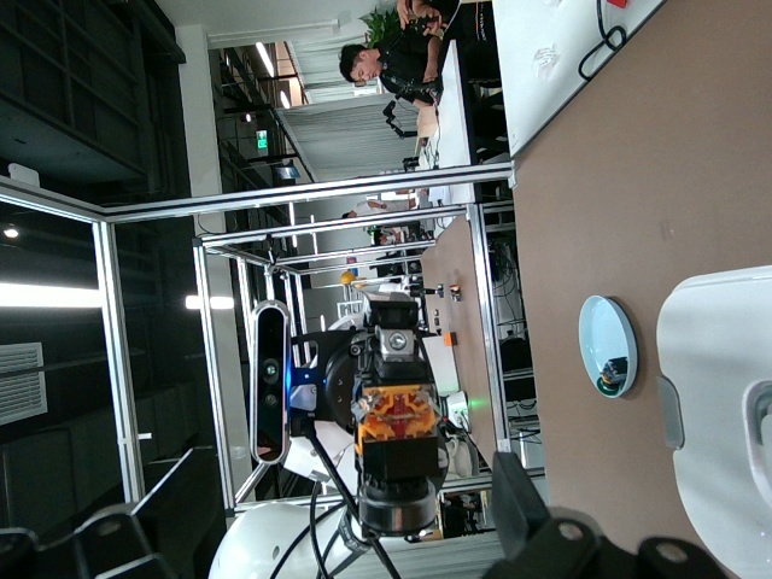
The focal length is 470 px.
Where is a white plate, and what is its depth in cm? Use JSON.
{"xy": [607, 338], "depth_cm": 84.9}
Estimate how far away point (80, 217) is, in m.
1.231
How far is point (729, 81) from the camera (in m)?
0.513
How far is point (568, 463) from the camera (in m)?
1.159
